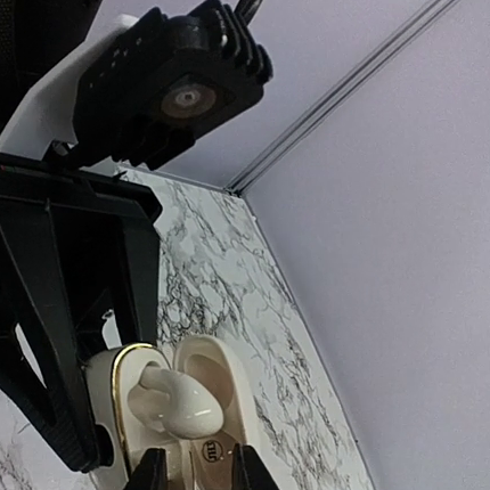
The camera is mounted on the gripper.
Question: Is the axis the gripper points along more than 3 cm away from the earbud?
Answer: No.

Question: In the wrist camera's frame, what's the left/right, up/down and forward/back translation from the charging case @ (199, 462) to the earbud @ (192, 415)? In centimeters, please.
Answer: 0.2 cm left, 2.2 cm up, 1.5 cm back.

